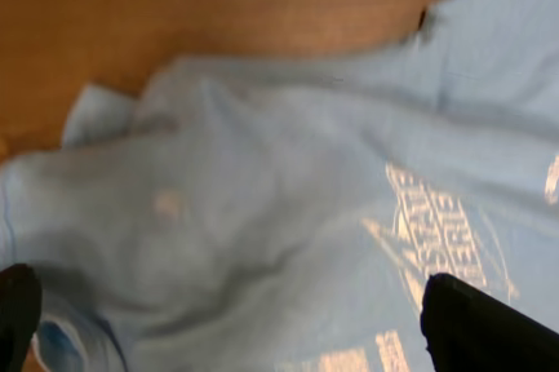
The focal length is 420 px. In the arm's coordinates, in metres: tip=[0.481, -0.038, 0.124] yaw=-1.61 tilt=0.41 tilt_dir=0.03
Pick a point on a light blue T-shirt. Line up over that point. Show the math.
Light blue T-shirt: pixel (251, 204)
Where the gripper would land: (239, 191)
Gap right in the picture ≈ 0.005 m
Gap up in the picture ≈ -0.008 m
Picture right, in the arm's axes = (cos(yaw), sin(yaw)) = (cos(-1.61), sin(-1.61)) = (-0.039, -0.999)
Picture up, in the arm's axes = (-sin(yaw), cos(yaw)) = (0.999, -0.039)
Move = gap right × picture right + gap up × picture up = 0.005 × (-0.039, -0.999) + (-0.008) × (0.999, -0.039) = (-0.008, -0.005) m
New position = tip + move = (0.481, -0.038) + (-0.008, -0.005) = (0.473, -0.043) m
Length of the move = √((-0.008)² + (-0.005)²) = 0.009 m
Lined up before moving (within 0.02 m)? 0.009 < 0.02, so yes
